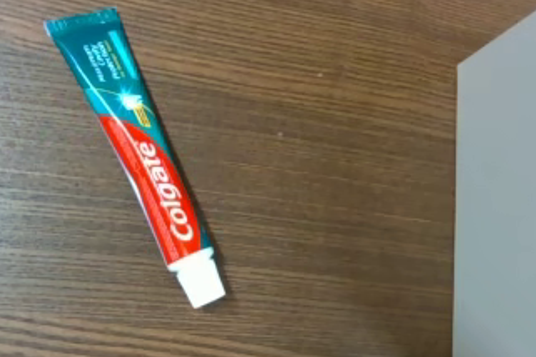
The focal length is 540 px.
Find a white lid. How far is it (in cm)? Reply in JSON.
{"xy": [196, 274], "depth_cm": 23.7}
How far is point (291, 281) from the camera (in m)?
0.264
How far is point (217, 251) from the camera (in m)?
0.258
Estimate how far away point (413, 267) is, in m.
0.275
